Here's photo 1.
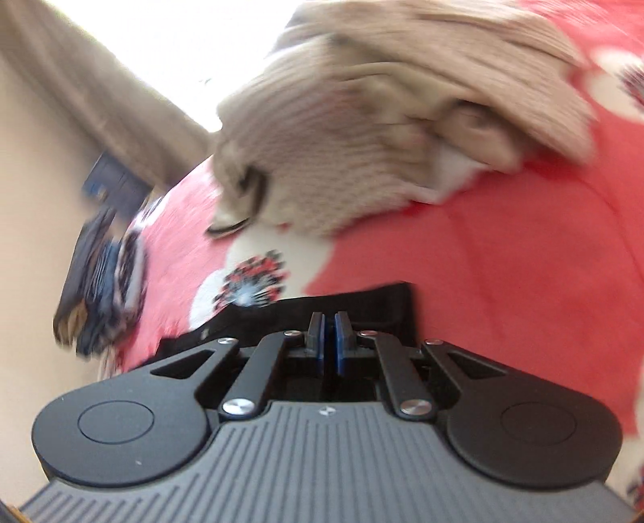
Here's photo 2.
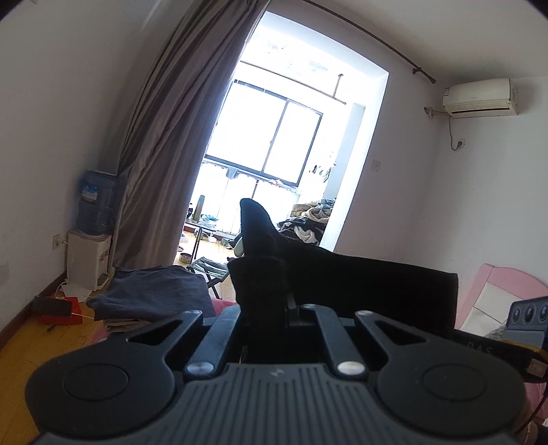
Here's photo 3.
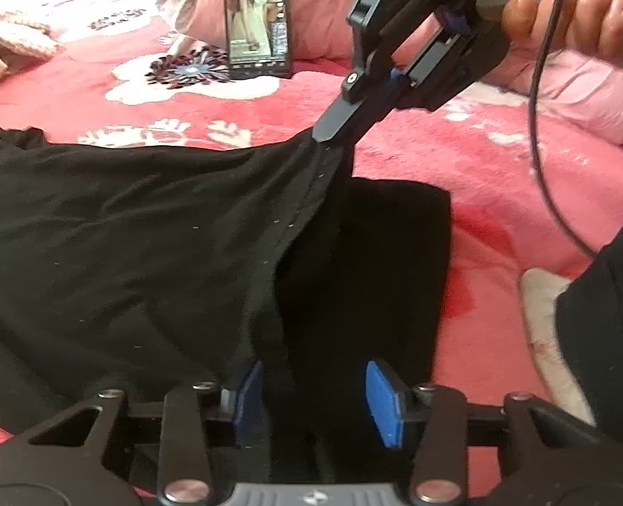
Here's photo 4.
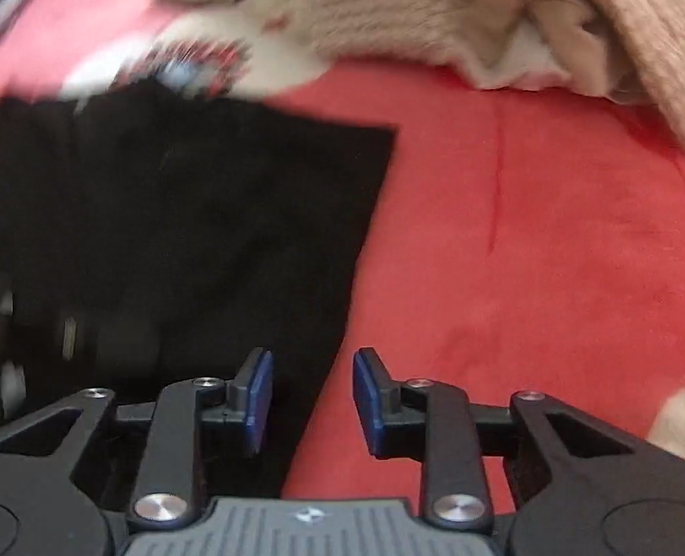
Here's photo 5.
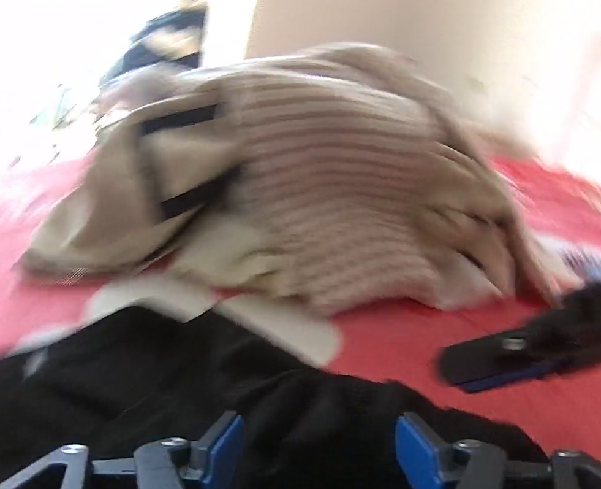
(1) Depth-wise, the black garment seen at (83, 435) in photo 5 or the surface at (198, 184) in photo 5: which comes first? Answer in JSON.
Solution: {"estimate": "black garment seen at (83, 435) in photo 5"}
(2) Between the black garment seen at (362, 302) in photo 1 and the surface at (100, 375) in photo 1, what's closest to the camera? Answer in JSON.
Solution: {"estimate": "black garment seen at (362, 302) in photo 1"}
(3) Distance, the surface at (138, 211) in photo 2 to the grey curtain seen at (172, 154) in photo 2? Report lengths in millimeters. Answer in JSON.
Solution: {"estimate_mm": 459}
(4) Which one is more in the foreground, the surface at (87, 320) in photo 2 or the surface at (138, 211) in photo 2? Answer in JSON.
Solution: {"estimate": "surface at (87, 320) in photo 2"}
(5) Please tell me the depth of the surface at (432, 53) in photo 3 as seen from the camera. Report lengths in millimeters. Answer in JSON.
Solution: {"estimate_mm": 225}
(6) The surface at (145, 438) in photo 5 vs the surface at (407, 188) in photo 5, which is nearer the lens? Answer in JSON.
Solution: {"estimate": "surface at (145, 438) in photo 5"}
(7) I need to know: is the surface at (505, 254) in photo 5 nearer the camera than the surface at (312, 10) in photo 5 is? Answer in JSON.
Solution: {"estimate": true}
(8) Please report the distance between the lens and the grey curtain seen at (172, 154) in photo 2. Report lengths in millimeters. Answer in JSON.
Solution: {"estimate_mm": 1535}
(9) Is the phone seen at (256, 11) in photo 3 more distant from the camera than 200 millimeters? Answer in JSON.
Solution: {"estimate": true}
